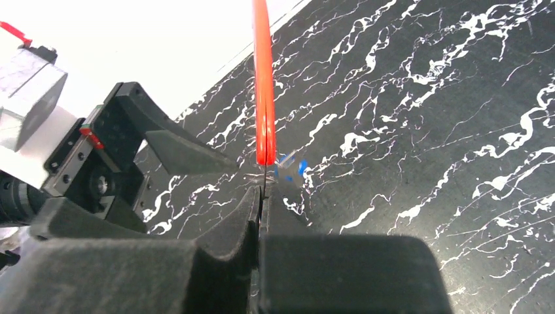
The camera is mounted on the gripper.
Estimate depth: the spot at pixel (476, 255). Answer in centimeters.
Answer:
33.1 cm.
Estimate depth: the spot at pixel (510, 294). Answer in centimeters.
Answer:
31.1 cm.
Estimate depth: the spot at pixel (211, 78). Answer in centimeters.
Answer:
53.6 cm.
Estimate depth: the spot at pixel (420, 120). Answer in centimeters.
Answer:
39.8 cm.
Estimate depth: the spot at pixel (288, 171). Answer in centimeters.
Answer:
43.3 cm.
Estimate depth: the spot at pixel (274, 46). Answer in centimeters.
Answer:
51.5 cm.
